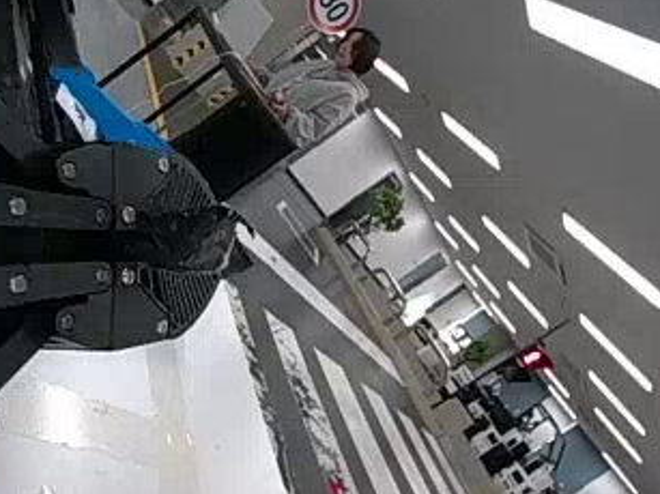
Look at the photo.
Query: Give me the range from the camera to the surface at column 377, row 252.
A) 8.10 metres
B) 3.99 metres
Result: A
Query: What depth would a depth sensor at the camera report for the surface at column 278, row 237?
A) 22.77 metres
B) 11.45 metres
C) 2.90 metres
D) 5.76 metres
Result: D
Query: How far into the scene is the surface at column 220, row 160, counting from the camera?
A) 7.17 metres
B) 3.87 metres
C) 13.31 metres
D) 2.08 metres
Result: D
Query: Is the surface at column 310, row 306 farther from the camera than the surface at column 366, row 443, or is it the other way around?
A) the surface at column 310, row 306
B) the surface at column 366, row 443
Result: A
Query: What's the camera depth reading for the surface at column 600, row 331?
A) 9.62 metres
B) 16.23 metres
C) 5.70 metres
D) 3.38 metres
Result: C
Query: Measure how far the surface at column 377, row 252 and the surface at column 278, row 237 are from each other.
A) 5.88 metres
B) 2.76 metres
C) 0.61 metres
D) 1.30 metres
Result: B
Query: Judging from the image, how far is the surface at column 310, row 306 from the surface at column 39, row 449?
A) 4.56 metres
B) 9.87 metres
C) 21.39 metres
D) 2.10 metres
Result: A
